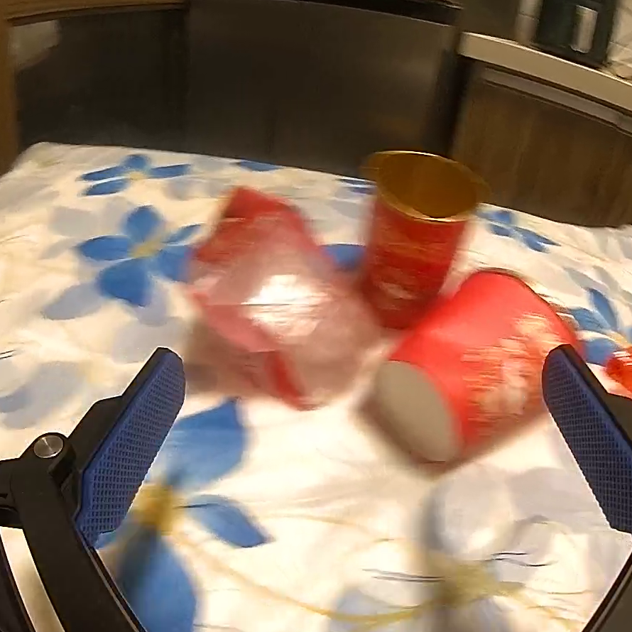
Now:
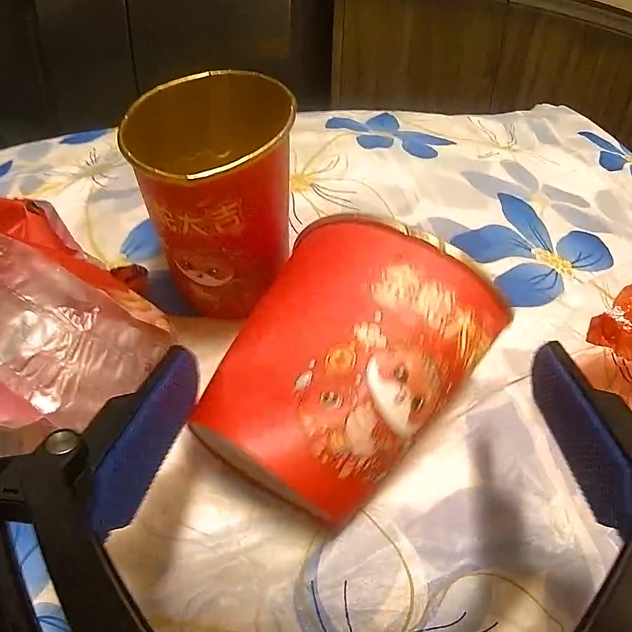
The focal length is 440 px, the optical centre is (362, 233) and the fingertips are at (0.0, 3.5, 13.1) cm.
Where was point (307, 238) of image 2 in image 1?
[476, 281]
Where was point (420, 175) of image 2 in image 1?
[533, 262]
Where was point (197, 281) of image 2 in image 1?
[389, 292]
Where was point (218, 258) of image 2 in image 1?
[416, 279]
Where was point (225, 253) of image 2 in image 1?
[422, 277]
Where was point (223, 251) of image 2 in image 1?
[422, 275]
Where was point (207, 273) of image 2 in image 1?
[402, 287]
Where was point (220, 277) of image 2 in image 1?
[410, 292]
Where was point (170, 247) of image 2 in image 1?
[381, 264]
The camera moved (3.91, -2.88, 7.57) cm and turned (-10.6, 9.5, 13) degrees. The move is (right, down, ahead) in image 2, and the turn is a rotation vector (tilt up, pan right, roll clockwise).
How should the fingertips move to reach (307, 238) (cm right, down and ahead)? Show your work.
In image 1: (476, 281)
Lens distortion: small
Without the rotation = (476, 281) rotated by (10.6, -9.5, -13) degrees = (400, 182)
Disparity in x = 400 − 307 = 93 px
Pixels from centre = 400 − 362 = 38 px
Depth = (focal length × move right − pixels from centre × move ahead) ÷ disparity = (440 × 3.91 − 38 × 7.57) ÷ 93 = (1720.4 − 287.66) ÷ 93 = 1432.74 ÷ 93 = 15.4 cm
Right of the camera = (x − centre x) × depth ÷ focal length = (307 − 362) × 15.4 ÷ 440 = -1.9 cm
Down from the camera = (y − centre y) × depth ÷ focal length = (238 − 233) × 15.4 ÷ 440 = 0.2 cm
Offset = (right, down, depth) − fingertips = (-1.9, 0.2, 15.4) − (0.0, 3.5, 13.1) = (-1.9, -3.3, 2.3) cm
If I closed now, would that point be between the fingertips? no
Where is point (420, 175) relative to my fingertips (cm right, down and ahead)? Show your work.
In image 1: (533, 262)
Lens distortion: too large to triangulate
Depth ≈ 27.7 cm
Right of the camera = (x − centre x) × depth ÷ focal length = (420 − 362) × 27.7 ÷ 440 = 3.7 cm
Down from the camera = (y − centre y) × depth ÷ focal length = (175 − 233) × 27.7 ÷ 440 = -3.7 cm
Offset = (right, down, depth) − fingertips = (3.7, -3.7, 27.7) − (0.0, 3.5, 13.1) = (3.7, -7.2, 14.6) cm
If I closed now, would that point be between the fingertips? no
